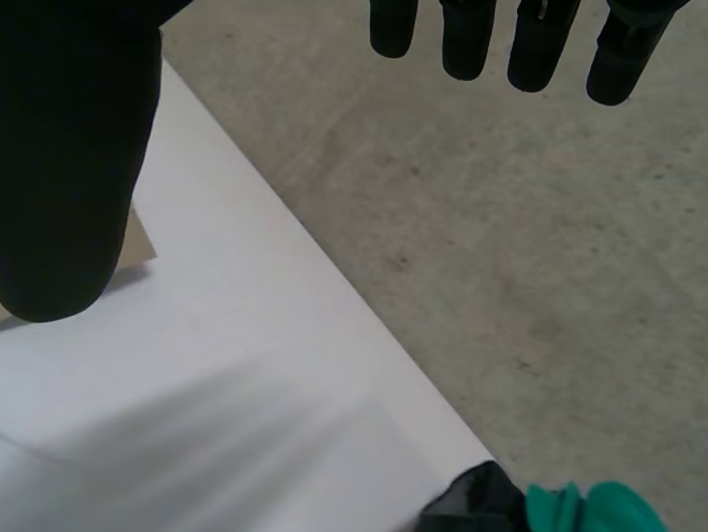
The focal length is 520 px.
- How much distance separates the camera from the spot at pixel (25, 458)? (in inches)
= 9.1
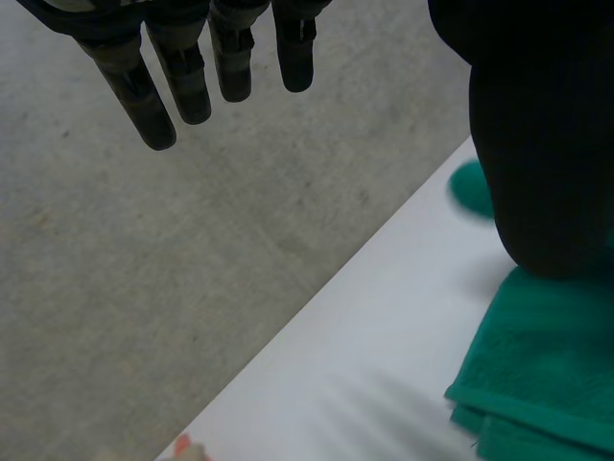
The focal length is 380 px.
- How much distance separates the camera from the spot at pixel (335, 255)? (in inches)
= 29.5
